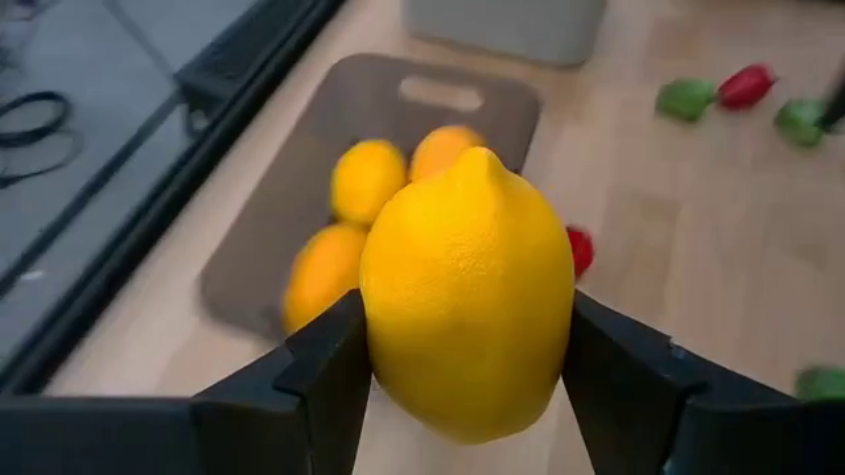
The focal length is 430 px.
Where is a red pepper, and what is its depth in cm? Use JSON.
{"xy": [746, 86], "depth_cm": 33.2}
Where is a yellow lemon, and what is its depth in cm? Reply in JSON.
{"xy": [468, 276], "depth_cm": 7.9}
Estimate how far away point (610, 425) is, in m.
0.078
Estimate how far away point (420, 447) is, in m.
0.241
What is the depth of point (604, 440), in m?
0.080
